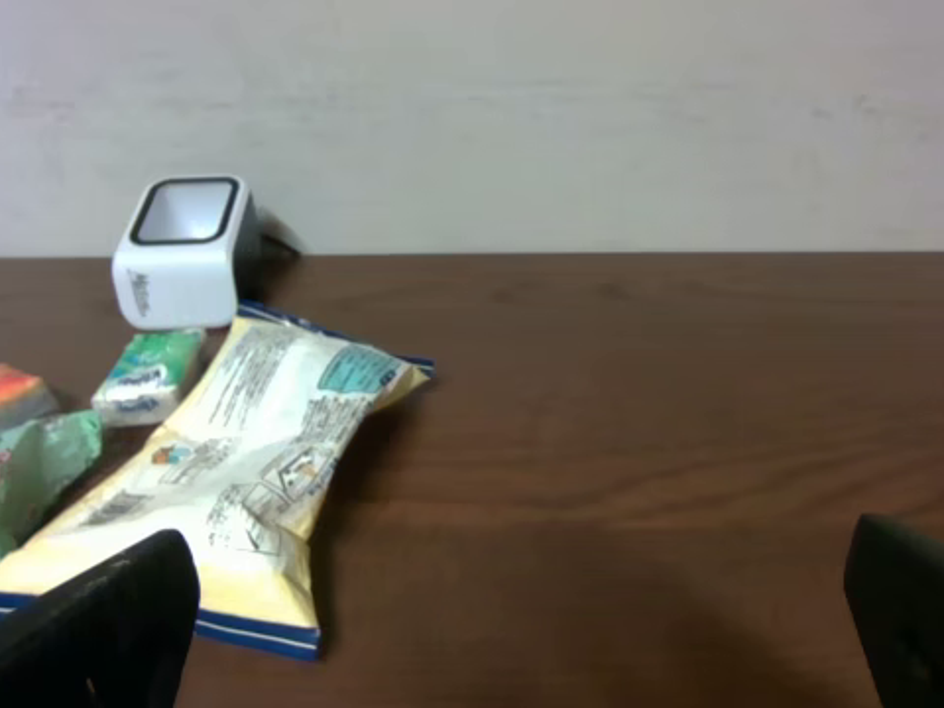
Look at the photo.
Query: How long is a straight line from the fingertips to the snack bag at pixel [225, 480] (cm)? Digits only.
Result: 23.2
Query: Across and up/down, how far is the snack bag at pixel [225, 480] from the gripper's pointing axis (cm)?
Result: 12.9 to the left and 10.1 down
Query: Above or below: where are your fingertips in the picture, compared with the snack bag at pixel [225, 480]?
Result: below
